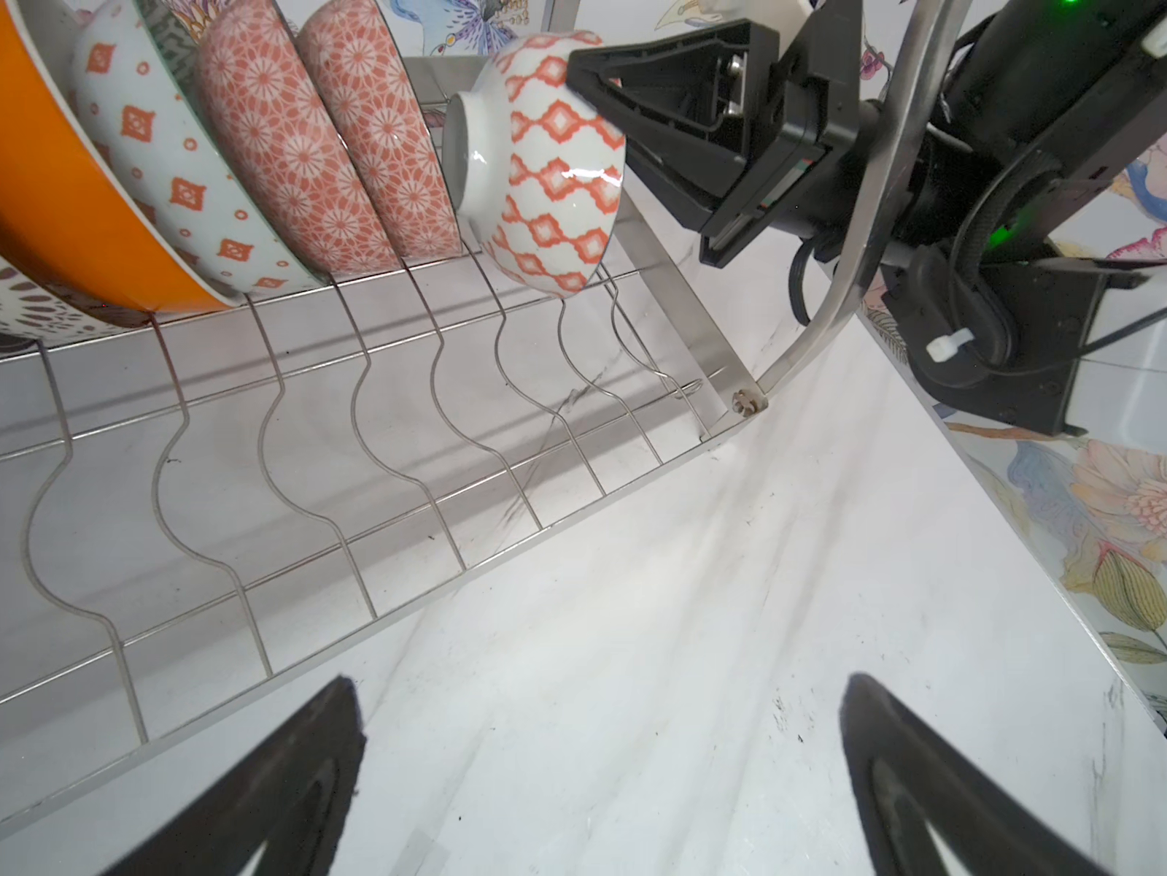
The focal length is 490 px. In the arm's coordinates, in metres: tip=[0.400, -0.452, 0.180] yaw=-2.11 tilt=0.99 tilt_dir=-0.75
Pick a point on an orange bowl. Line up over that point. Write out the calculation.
Orange bowl: at (92, 257)
Spot straight below the gripper: (492, 711)
Offset right in the picture ≈ -0.151 m
Offset up in the picture ≈ 0.122 m
Picture right, in the arm's axes = (cos(yaw), sin(yaw)) = (cos(-2.11), sin(-2.11)) = (-0.513, -0.858)
Picture up, in the arm's axes = (-sin(yaw), cos(yaw)) = (0.858, -0.513)
Move = offset right × picture right + offset up × picture up = -0.151 × (-0.513, -0.858) + 0.122 × (0.858, -0.513) = (0.182, 0.067) m
New position = tip + move = (0.400, -0.452) + (0.182, 0.067) = (0.582, -0.385) m
Length of the move = √(0.182² + 0.067²) = 0.194 m
Lined up already (within 0.02 m)? 0.194 ≥ 0.02, so no
